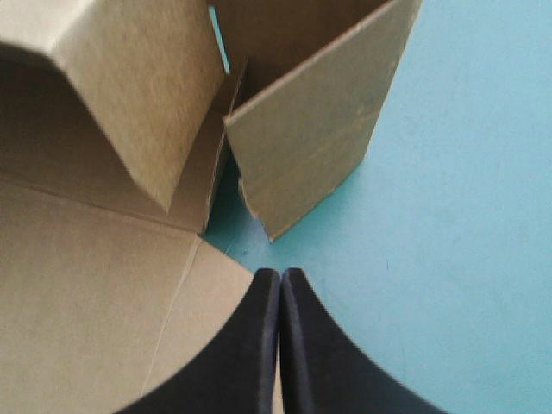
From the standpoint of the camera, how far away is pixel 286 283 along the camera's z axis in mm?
107

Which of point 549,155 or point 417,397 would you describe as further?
point 549,155

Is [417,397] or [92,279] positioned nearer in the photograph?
[417,397]

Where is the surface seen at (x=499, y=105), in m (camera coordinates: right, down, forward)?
(0.176, -0.064, 0.336)

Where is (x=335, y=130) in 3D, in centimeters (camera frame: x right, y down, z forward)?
(3.2, -3.0, 22.5)

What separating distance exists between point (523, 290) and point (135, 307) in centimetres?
26.7

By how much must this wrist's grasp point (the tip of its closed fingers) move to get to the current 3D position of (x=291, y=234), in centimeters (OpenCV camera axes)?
(1.1, 0.3, 19.0)

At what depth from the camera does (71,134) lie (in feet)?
1.137

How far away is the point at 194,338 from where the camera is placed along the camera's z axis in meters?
0.292

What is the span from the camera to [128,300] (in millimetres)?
303

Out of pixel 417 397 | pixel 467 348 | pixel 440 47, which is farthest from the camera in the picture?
pixel 440 47

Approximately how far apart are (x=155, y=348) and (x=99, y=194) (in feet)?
0.404

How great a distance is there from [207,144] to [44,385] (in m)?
0.201

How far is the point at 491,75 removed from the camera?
0.345m

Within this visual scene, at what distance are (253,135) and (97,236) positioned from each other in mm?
206

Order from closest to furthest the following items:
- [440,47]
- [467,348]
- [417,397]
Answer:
[417,397] < [467,348] < [440,47]

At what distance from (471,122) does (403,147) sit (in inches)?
2.25

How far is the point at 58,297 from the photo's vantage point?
305 mm

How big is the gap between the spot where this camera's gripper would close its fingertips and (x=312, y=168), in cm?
13.1

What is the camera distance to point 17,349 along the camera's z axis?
11.62 inches

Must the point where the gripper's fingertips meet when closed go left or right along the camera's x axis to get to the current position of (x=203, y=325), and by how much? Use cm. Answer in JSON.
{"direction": "left", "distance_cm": 5.1}

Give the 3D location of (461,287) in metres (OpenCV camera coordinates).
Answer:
(0.128, 0.069, 0.295)

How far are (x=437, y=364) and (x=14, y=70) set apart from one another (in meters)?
0.404

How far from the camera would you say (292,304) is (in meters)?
0.096

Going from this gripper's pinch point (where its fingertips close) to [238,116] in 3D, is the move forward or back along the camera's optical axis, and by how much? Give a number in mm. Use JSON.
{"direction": "forward", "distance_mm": 26}

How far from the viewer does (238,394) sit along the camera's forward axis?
63 millimetres
